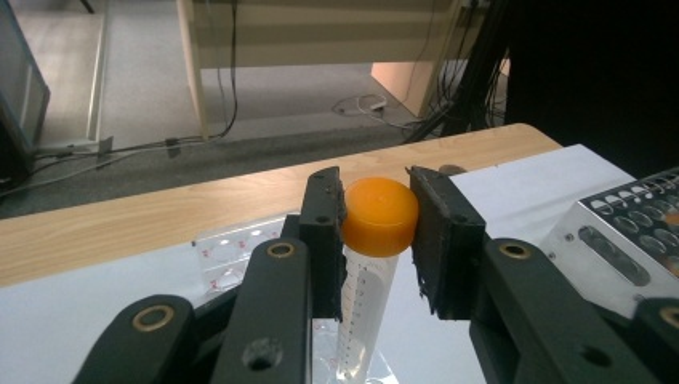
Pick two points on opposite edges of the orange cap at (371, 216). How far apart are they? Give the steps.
Physical size ≈ 1.9 cm
Edge pixels: (348, 214), (414, 220)
Apparent size = √((414 - 348)² + (220 - 214)²) = 66 px
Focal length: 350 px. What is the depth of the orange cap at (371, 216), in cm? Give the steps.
Depth = focal length × physical size / apparent size = 350 × 1.9 / 66 = 10.1 cm
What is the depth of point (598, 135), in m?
1.115
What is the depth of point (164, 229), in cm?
35.2
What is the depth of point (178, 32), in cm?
249.7
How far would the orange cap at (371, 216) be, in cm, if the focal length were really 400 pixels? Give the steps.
Depth = focal length × physical size / apparent size = 400 × 1.9 / 66 = 11.5 cm
